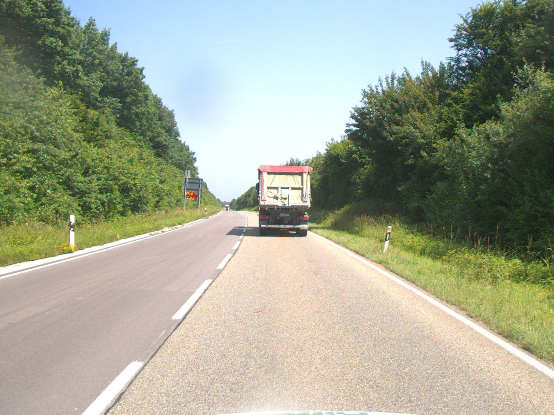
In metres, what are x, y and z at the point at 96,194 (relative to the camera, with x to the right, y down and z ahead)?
(-10.40, -0.71, 32.57)

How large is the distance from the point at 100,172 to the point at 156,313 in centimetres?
3057

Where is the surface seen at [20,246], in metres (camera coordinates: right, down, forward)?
(-7.69, 1.11, 17.04)

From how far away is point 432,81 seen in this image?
32777 mm

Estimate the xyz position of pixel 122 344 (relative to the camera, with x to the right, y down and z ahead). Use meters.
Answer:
(-1.67, 1.42, 6.14)

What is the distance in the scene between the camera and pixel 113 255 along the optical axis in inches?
637

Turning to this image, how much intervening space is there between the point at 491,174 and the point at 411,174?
1258cm

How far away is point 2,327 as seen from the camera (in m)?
6.97

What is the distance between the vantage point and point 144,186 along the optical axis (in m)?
44.7

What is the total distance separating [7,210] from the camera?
2009 centimetres

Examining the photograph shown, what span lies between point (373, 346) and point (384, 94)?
2906 centimetres

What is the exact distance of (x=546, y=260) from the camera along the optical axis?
14.4 metres

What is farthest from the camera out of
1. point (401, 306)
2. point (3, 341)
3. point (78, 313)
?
point (401, 306)

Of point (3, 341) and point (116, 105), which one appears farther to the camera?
point (116, 105)

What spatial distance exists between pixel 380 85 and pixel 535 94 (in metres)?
18.8

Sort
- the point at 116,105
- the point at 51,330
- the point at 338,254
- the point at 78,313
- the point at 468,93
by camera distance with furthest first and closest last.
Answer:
the point at 116,105 → the point at 468,93 → the point at 338,254 → the point at 78,313 → the point at 51,330

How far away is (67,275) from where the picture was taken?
456 inches

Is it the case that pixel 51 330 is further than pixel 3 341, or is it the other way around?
pixel 51 330

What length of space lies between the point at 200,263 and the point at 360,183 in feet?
94.1

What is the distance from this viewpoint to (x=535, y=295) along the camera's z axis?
31.7ft

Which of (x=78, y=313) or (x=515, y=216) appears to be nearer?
(x=78, y=313)

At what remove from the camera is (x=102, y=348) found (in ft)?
19.7

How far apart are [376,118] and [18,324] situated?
29.8 metres
